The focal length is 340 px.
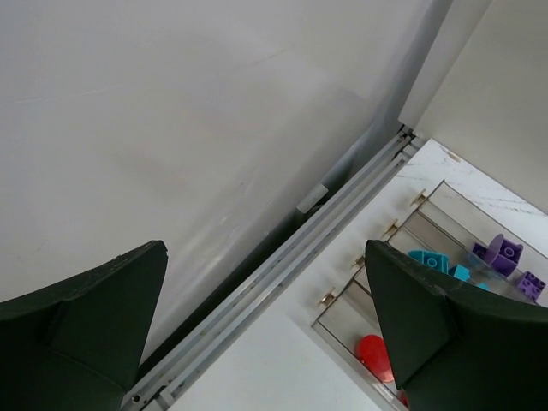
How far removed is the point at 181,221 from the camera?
327 mm

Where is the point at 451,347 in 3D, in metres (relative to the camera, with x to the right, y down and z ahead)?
(0.041, 0.032, 0.077)

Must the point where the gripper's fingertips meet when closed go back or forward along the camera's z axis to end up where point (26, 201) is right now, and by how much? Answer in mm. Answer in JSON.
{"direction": "forward", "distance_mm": 36}

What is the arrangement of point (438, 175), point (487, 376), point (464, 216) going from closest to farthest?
1. point (487, 376)
2. point (464, 216)
3. point (438, 175)

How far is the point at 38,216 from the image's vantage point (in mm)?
197

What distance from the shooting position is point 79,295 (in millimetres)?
87

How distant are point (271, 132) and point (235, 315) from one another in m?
0.30

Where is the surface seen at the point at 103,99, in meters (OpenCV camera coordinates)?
(-0.096, -0.061, 0.184)

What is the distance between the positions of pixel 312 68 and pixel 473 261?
1.317 ft

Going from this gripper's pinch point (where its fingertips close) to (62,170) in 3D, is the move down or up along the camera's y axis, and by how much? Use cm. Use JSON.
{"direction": "up", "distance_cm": 3.9}

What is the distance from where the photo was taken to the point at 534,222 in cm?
59.3

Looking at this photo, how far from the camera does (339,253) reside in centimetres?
55.4

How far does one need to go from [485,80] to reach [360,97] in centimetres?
21.6

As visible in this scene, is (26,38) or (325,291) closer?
(26,38)

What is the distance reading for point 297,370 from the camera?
468 millimetres

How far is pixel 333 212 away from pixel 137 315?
50.4 centimetres

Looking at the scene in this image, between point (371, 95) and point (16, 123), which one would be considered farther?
point (371, 95)

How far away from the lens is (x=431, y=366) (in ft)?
0.29

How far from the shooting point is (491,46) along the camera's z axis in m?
0.50

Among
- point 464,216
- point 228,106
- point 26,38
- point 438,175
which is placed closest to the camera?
point 26,38

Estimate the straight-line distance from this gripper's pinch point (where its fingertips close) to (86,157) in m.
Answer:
0.13

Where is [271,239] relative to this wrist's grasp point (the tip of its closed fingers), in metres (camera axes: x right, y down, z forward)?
(-0.003, 0.038, 0.483)

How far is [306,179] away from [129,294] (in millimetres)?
461

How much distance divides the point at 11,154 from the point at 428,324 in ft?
0.64

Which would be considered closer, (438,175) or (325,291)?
(325,291)

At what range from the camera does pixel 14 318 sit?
2.63 inches

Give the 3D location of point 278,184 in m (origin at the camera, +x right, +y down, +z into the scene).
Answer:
(0.003, -0.036, 0.465)
